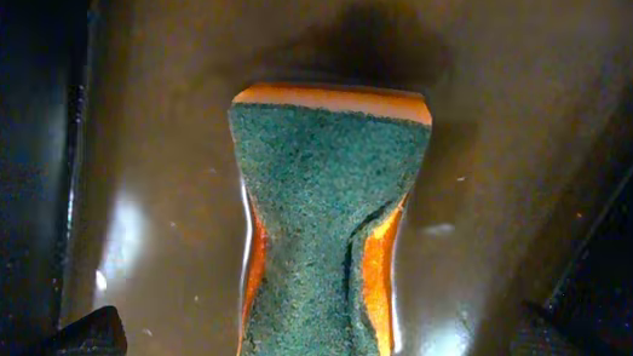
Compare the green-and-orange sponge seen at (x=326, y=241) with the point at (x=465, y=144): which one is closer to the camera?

green-and-orange sponge seen at (x=326, y=241)

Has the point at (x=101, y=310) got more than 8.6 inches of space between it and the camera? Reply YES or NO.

NO

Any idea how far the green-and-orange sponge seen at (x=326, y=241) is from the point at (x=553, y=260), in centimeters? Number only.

8.7

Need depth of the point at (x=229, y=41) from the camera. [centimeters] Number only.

12.9

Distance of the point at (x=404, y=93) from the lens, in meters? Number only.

0.127

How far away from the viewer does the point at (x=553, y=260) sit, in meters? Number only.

0.137

